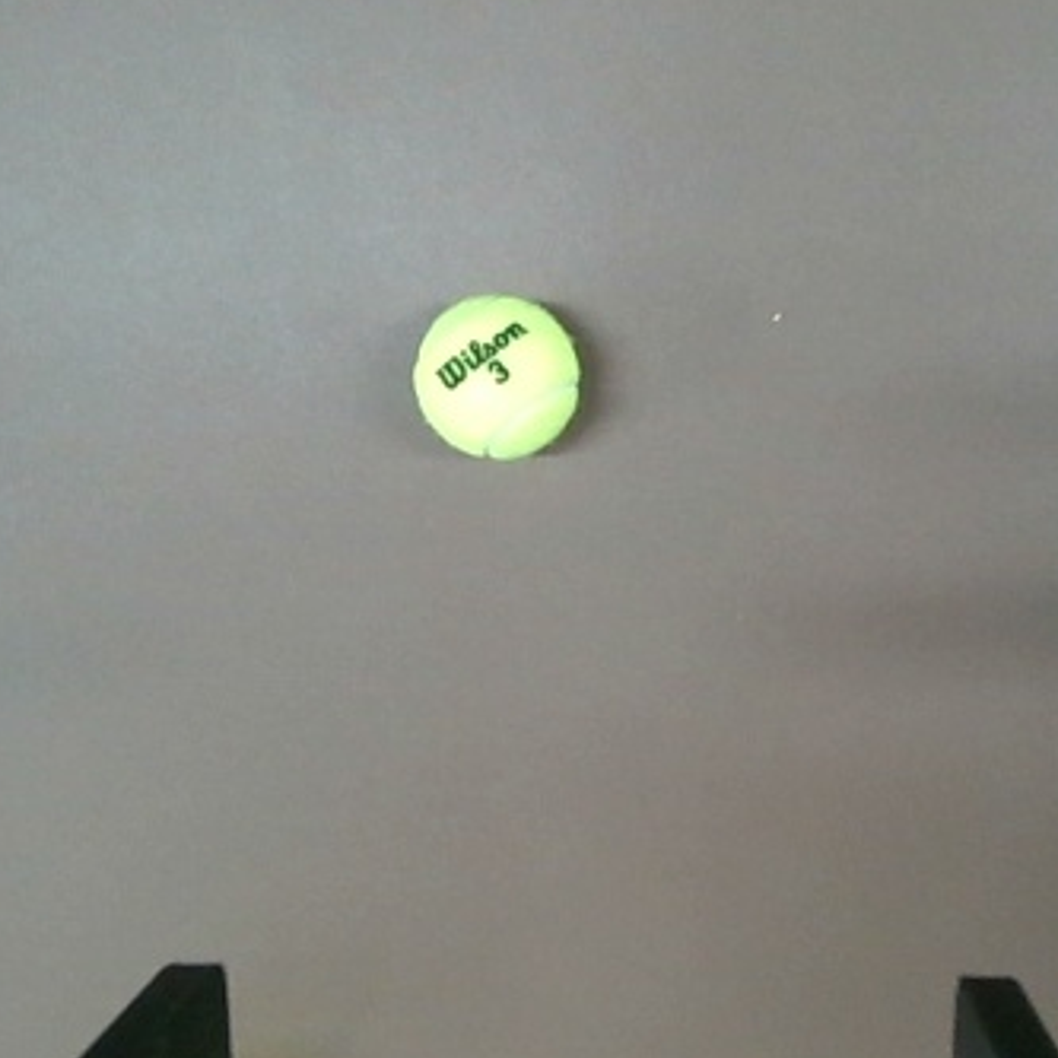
<question>Any idea how wide the tennis ball at 494,373 is? No need to be exact.</question>
<answer>0.07m</answer>
<question>Depth estimate for the tennis ball at 494,373, please. No need to be exact.</question>
<answer>0.50m</answer>
